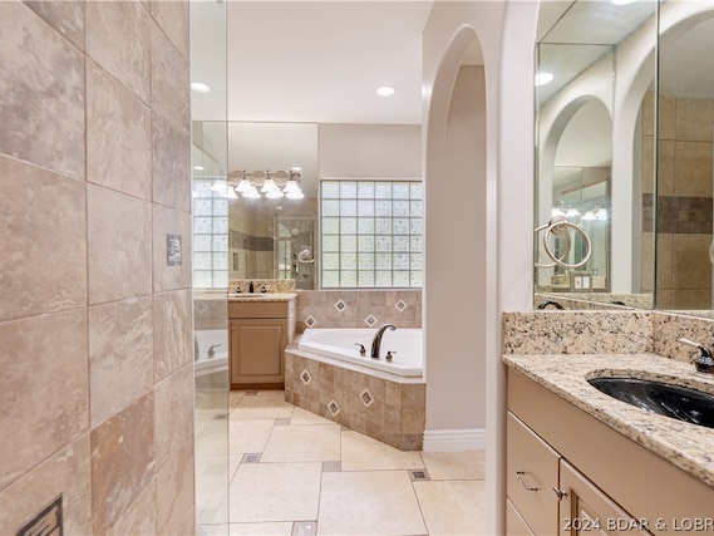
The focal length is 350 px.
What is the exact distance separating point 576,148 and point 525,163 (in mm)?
683

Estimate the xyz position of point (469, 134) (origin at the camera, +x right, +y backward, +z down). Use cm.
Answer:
(75, -233, -89)

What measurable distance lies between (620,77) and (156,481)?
239 cm

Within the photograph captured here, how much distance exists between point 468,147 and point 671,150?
3.71 ft

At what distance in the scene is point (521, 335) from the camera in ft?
4.29

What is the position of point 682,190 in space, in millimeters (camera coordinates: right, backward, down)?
(1246, -1345, -298)

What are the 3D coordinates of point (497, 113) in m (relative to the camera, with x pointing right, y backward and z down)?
(0.54, -1.34, -0.59)

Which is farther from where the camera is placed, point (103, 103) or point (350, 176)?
point (350, 176)

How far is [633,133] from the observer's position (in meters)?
1.57

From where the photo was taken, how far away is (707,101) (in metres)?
1.26

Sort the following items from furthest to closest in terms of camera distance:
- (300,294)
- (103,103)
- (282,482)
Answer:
(300,294) > (282,482) > (103,103)

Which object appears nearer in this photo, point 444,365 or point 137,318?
point 137,318

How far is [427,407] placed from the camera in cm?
233

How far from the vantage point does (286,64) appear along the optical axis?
2.76m

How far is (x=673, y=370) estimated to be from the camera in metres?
1.06

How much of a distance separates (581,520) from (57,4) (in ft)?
5.04

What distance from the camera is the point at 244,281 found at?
13.0 ft

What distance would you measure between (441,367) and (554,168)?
136 cm

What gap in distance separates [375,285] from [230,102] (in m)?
2.47

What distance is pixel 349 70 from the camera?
2.86 metres

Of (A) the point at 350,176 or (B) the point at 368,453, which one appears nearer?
(B) the point at 368,453

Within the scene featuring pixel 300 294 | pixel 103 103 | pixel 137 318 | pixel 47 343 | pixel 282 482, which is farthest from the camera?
pixel 300 294

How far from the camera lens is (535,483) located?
3.56ft
